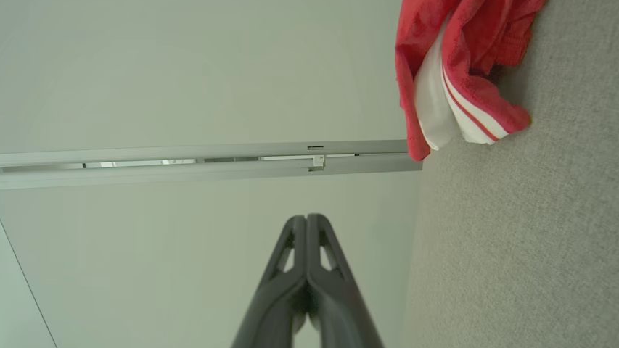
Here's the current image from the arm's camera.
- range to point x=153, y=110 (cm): 72.7
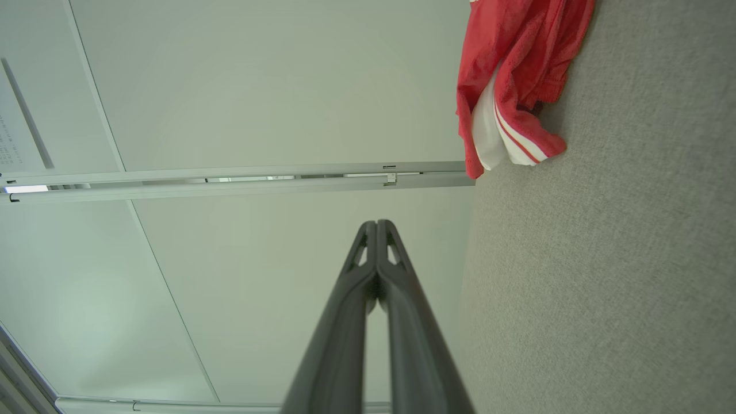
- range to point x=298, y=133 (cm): 72.5
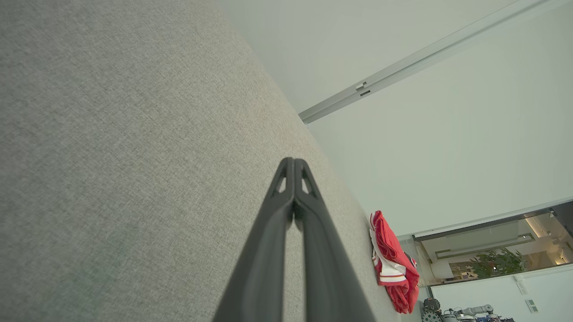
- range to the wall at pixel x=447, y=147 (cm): 83.6
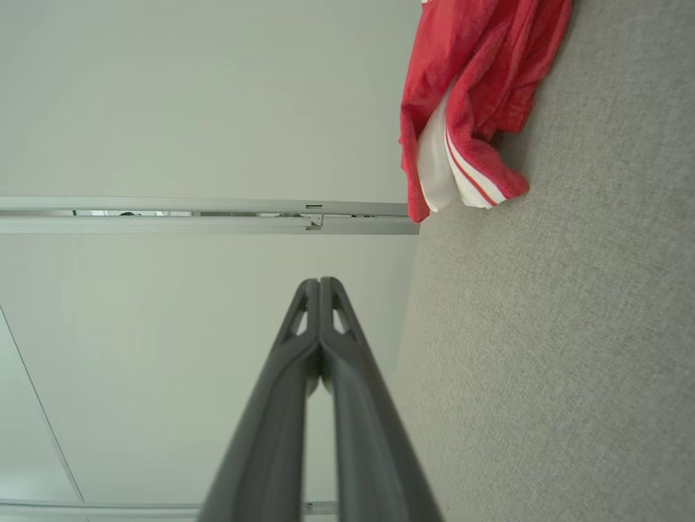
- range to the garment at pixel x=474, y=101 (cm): 22.6
